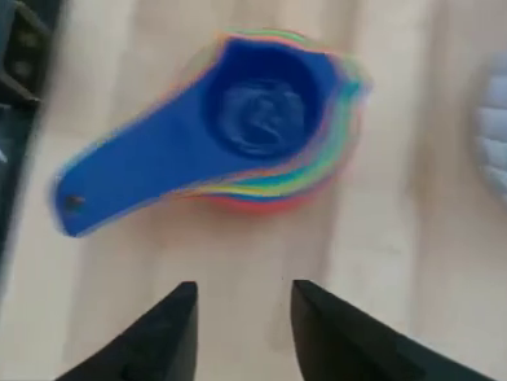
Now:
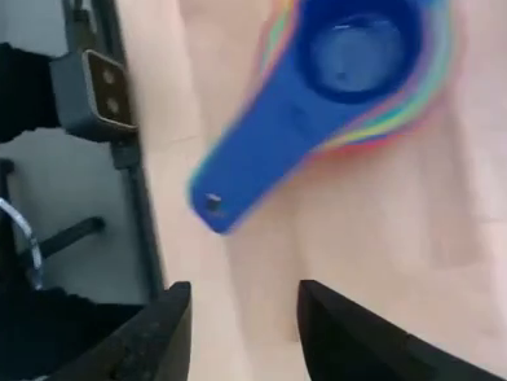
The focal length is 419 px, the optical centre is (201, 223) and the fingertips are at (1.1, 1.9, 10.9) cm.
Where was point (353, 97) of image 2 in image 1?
[245, 153]
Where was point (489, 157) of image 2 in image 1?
[347, 265]
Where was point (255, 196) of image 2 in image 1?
[121, 208]
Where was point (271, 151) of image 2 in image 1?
[150, 169]
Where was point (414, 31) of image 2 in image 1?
[315, 113]
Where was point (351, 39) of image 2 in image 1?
[260, 98]
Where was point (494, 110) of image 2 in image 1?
[365, 224]
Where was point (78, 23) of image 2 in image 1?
out of view
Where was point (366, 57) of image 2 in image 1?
[268, 121]
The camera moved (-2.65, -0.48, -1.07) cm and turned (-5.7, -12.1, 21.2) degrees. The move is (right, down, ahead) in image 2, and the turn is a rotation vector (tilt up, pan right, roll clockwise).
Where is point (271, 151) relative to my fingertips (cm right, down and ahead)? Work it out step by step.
Match in image 1: (150, 169)
Lens distortion: small
Without the rotation = (150, 169) rotated by (5.7, 12.1, -21.2) degrees = (213, 134)
Parallax in x = 213 − 271 = -58 px
Pixels from centre = 213 − 201 = 12 px
Depth = (focal length × move right − pixels from centre × move ahead) ÷ parallax = (419 × (-2.65) − 12 × (-1.07)) ÷ (-58) = (-1110.35 − (-12.84)) ÷ (-58) = -1097.51 ÷ (-58) = 18.9 cm
Right of the camera = (x − centre x) × depth ÷ focal length = (271 − 201) × 18.9 ÷ 419 = 3.2 cm
Down from the camera = (y − centre y) × depth ÷ focal length = (151 − 223) × 18.9 ÷ 419 = -3.2 cm
From the fingertips = (right, down, depth) − fingertips = (3.2, -3.2, 18.9) − (1.1, 1.9, 10.9) = (2.1, -5.1, 8.0) cm
Between the fingers? no
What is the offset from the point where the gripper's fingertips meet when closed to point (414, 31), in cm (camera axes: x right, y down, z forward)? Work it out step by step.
Match in image 1: (315, 113)
Lens distortion: small
Without the rotation = (315, 113) rotated by (5.7, 12.1, -21.2) degrees = (359, 2)
Parallax in x = 359 − 414 = -55 px
Pixels from centre = 359 − 201 = 158 px
Depth = (focal length × move right − pixels from centre × move ahead) ÷ parallax = (419 × (-2.65) − 158 × (-1.07)) ÷ (-55) = (-1110.35 − (-169.06)) ÷ (-55) = -941.29 ÷ (-55) = 17.1 cm
Right of the camera = (x − centre x) × depth ÷ focal length = (414 − 201) × 17.1 ÷ 419 = 8.7 cm
Down from the camera = (y − centre y) × depth ÷ focal length = (31 − 223) × 17.1 ÷ 419 = -7.8 cm
From the fingertips = (right, down, depth) − fingertips = (8.7, -7.8, 17.1) − (1.1, 1.9, 10.9) = (7.6, -9.7, 6.2) cm
Between the fingers? no
